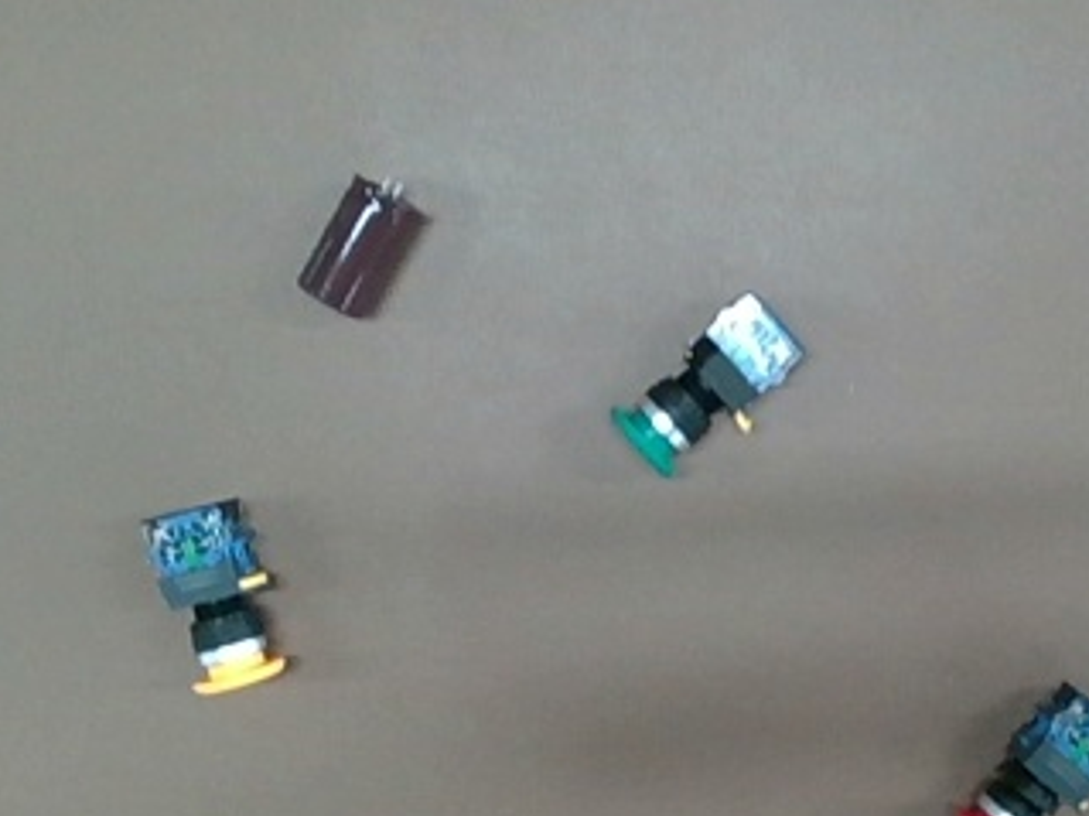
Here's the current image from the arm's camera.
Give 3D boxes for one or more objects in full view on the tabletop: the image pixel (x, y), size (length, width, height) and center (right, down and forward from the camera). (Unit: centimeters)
- dark brown cylinder: [353, 264]; [5.5, 3.2, 2.5]; [-7.2, -6.5, 55.9] cm

